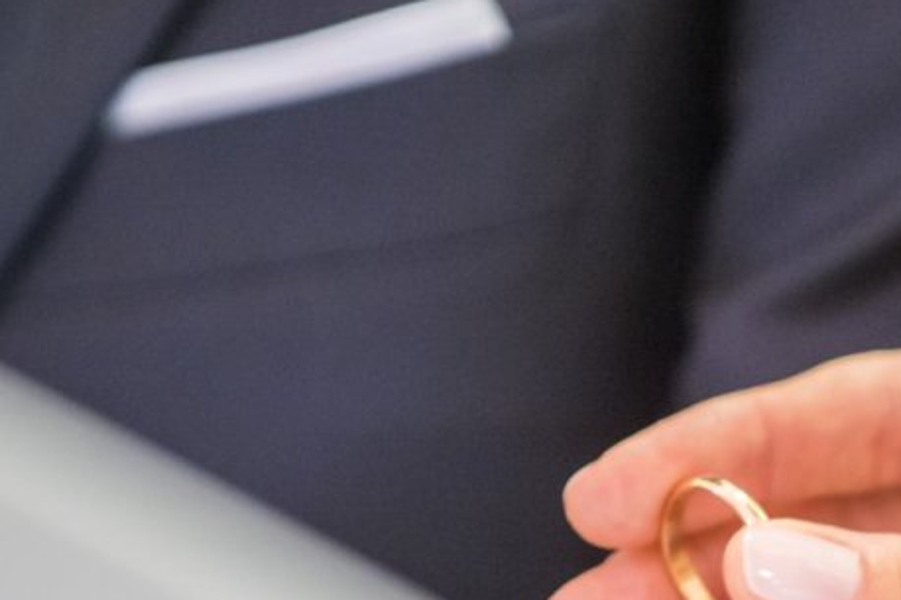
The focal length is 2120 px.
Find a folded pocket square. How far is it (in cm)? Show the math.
Pixel: (309, 65)
Edge pixels: (105, 120), (506, 18)
Size in pixels = √((506 - 105)² + (120 - 18)²) = 414 px
Real size ≈ 9.0 cm
Depth = focal length × real size / size in pixels = 2120 × 9.0 / 414 = 46.1 cm
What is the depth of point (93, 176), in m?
0.46
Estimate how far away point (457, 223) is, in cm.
47.2
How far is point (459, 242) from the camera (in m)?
0.47
